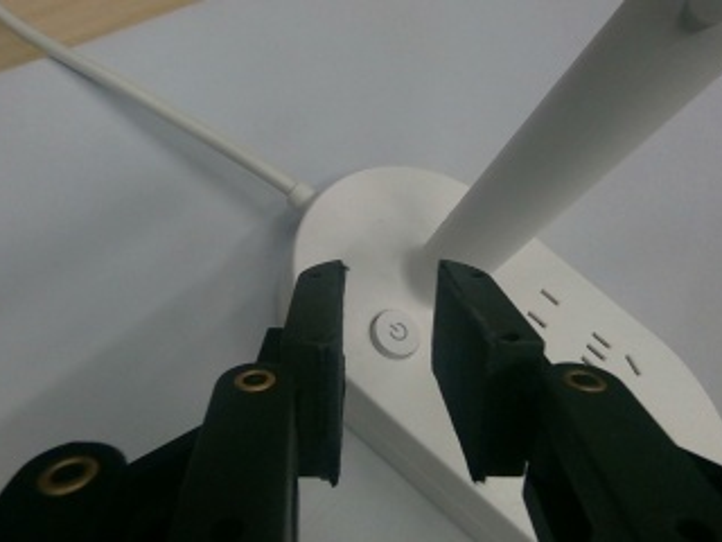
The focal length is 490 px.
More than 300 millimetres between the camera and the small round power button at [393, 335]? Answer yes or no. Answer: no
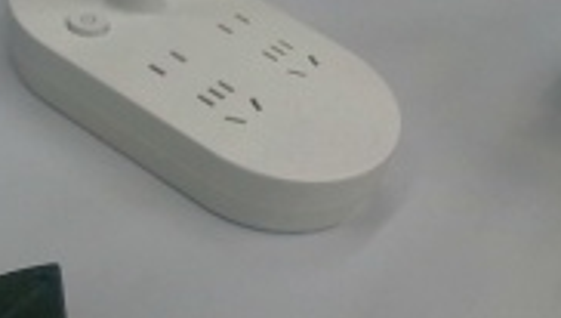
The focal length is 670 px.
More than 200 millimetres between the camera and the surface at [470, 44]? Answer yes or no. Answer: yes
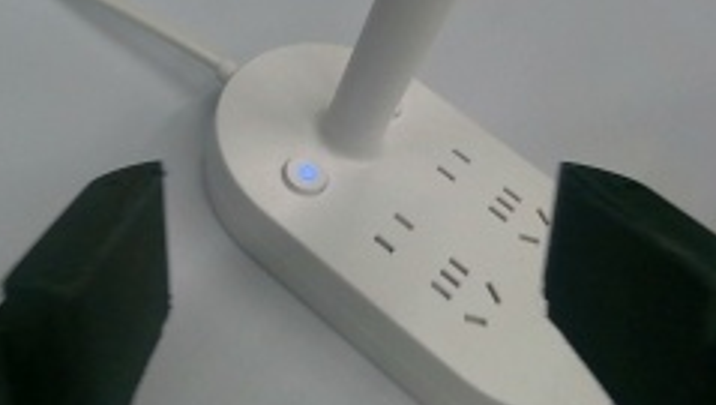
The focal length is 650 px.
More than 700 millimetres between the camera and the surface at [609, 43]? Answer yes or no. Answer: no
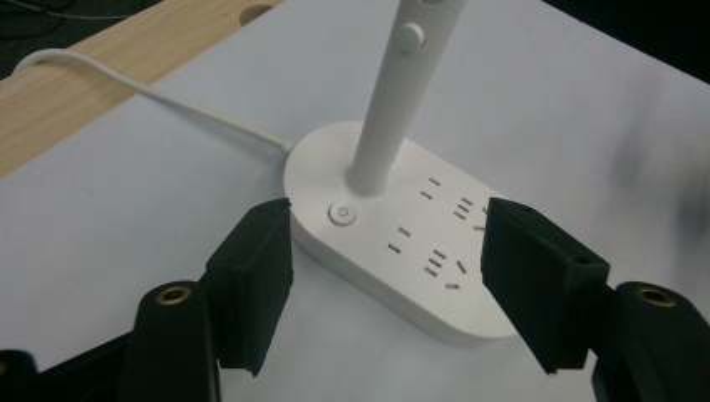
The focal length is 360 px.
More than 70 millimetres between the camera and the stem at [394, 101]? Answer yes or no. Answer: yes
